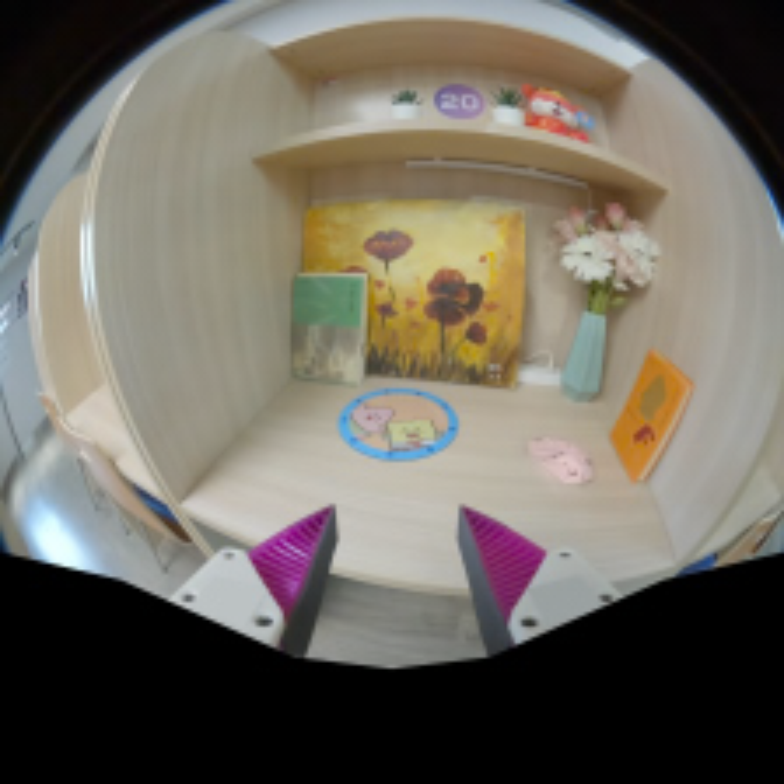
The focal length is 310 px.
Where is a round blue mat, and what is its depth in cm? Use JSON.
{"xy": [362, 404], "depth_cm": 60.5}
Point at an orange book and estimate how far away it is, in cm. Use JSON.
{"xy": [652, 414], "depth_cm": 34.9}
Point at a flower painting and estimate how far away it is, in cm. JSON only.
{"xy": [421, 288], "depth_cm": 61.8}
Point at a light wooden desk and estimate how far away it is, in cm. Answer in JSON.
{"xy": [281, 474], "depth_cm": 43.7}
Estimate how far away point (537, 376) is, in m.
0.657
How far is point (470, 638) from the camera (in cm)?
72.9
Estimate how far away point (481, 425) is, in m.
0.539
